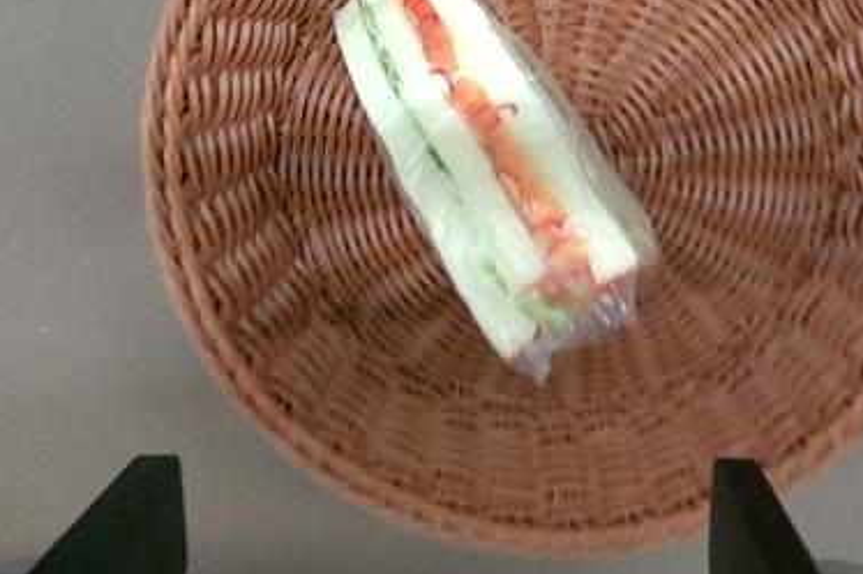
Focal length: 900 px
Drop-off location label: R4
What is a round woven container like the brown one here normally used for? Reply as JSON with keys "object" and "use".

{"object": "woven basket", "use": "holding or serving items such as food"}

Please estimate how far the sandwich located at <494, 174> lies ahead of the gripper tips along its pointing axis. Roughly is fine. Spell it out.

Four inches

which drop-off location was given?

Location R4

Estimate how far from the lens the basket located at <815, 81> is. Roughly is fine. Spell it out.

Thirteen inches

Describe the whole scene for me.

A sandwich in clear plastic wrap lies in a round brown woven basket on a plain grey surface. It has white bread with green and orange-red layers showing. Two black gripper fingers poke in at the bottom left and bottom right.

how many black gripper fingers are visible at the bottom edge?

There are two black gripper fingers visible.

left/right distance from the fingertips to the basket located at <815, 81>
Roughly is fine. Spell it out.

Five inches to the right

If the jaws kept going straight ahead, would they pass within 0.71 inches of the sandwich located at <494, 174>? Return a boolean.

False

